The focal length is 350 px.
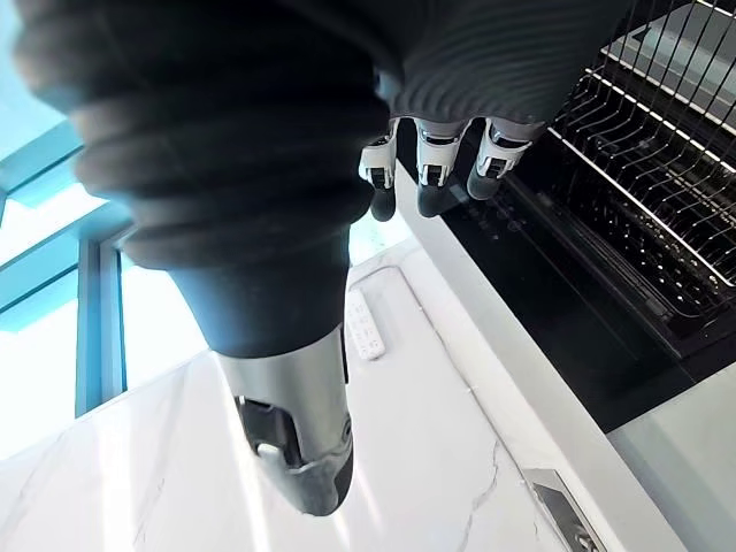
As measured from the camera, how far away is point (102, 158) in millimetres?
52

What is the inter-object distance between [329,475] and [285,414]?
0.02m

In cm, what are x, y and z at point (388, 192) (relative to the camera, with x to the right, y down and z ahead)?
(1.6, -5.2, 18.9)

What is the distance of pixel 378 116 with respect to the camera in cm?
6.1

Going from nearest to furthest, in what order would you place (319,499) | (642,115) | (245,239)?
1. (245,239)
2. (319,499)
3. (642,115)

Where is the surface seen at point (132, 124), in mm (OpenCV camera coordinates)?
(-31, -23, 48)

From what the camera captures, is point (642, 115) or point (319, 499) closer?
point (319, 499)

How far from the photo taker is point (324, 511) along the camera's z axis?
0.08 metres

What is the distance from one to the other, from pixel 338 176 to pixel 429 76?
0.110 feet

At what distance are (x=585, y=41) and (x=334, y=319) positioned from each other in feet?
0.25

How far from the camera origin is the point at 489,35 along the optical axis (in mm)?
65

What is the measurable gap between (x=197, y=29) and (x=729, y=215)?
535 millimetres

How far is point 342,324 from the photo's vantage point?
0.07 meters

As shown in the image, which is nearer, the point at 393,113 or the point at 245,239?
the point at 245,239

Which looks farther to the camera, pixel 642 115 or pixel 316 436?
pixel 642 115

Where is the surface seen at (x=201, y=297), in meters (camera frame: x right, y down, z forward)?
(-0.028, 0.001, 0.062)

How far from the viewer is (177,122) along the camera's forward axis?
48mm

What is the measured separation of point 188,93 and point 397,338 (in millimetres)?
568

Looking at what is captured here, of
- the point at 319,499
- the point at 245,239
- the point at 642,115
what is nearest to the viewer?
the point at 245,239

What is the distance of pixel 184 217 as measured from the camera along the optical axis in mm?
55

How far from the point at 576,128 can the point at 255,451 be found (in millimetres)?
572

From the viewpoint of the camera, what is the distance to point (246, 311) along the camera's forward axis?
6.2 cm

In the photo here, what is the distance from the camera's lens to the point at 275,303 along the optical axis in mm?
62
